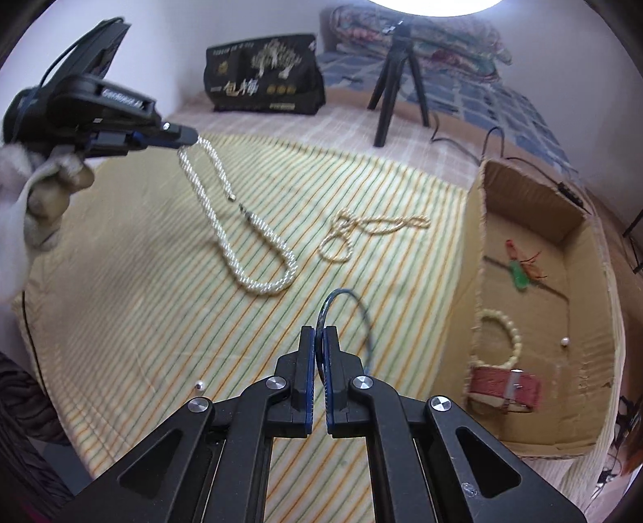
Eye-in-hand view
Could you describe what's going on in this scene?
A black gripper reaches over a striped cloth, while a gloved hand at the left holds another black device with a string of pearly beads hanging from its tip. A second beaded strand lies on the cloth, and an open cardboard box with a few accessories sits to the right. Behind them are a black printed bag, a lamp on a tripod and some folded bedding.

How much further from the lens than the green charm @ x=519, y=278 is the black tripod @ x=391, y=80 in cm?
8.4 cm

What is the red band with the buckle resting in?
It is in the open cardboard box.

